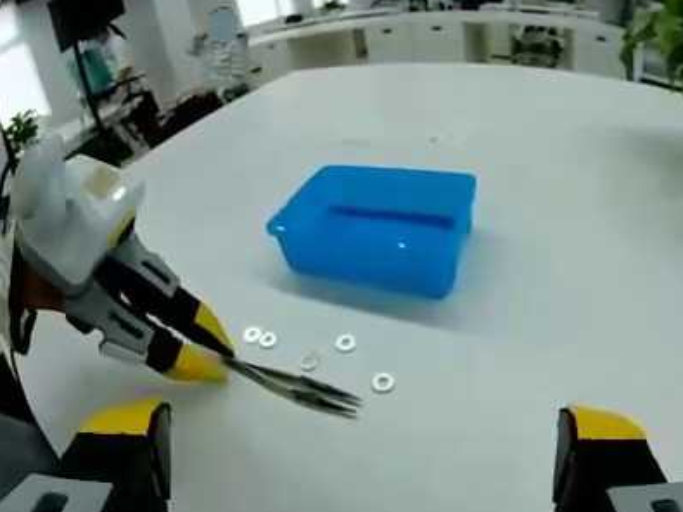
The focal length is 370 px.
Operator: Less than 0.5 m between the lens and the tweezers at x=298, y=388? Reply YES or NO.
Robot: YES
Operator: Less than 2 m between the lens and point x=263, y=40? Reply YES or NO.
Robot: NO
Operator: Less than 0.2 m between the lens and point x=417, y=268? Reply YES or NO.
Robot: NO
Operator: Less than 0.7 m between the lens and point x=102, y=52? Reply YES or NO.
Robot: NO
